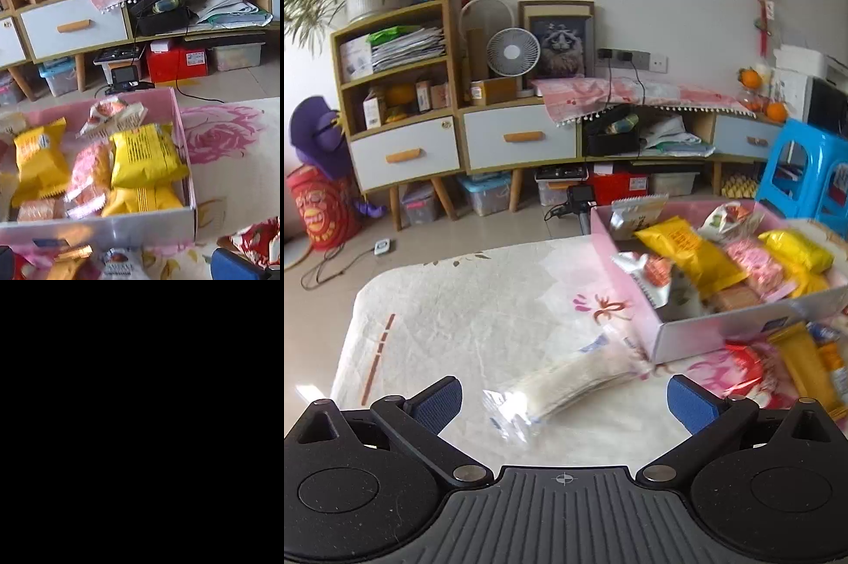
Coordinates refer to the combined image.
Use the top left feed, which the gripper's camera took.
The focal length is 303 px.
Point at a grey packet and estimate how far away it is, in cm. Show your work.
Pixel: (125, 267)
Endpoints: (101, 269), (145, 271)
Size in the image = √((145 − 101)² + (271 − 269)²) = 44 px
True size ≈ 3.3 cm
Depth = focal length × true size ÷ size in the image = 303 × 3.3 ÷ 44 = 22.7 cm
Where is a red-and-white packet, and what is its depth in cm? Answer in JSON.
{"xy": [266, 242], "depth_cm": 20.9}
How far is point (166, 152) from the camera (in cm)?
24.5
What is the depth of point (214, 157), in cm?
31.8
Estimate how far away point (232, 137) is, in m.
0.336
